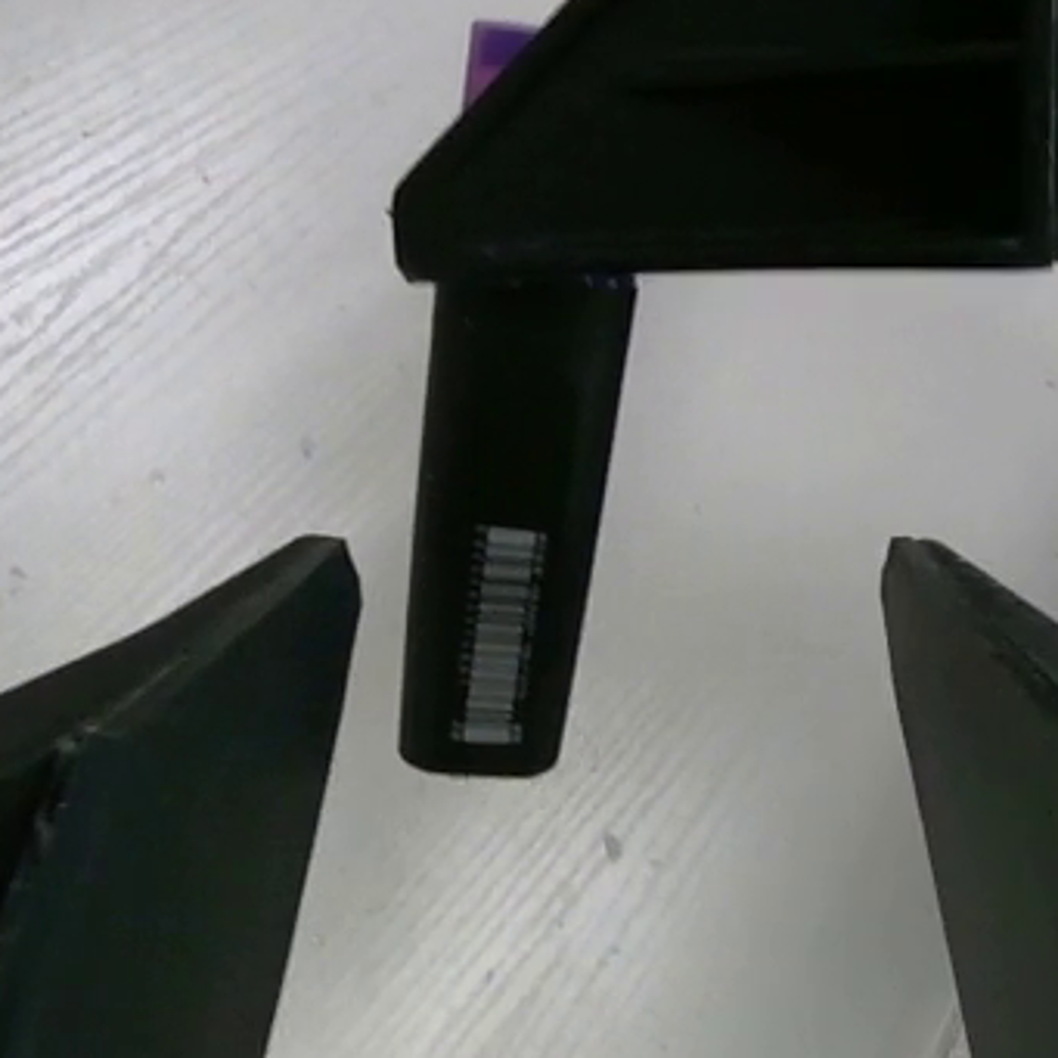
the purple marker depth value: 16.3 cm.
object width the purple marker: 2.4 cm.
